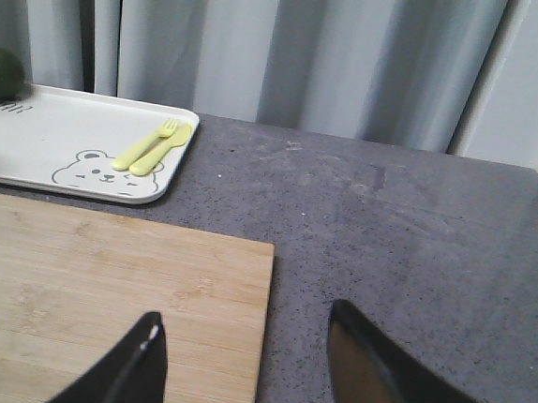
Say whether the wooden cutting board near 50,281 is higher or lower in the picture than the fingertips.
higher
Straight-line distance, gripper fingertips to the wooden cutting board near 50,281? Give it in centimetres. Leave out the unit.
28.3
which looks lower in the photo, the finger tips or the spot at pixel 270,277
the finger tips
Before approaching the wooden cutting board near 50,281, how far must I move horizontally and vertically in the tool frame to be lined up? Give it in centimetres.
left 15.1, down 10.2
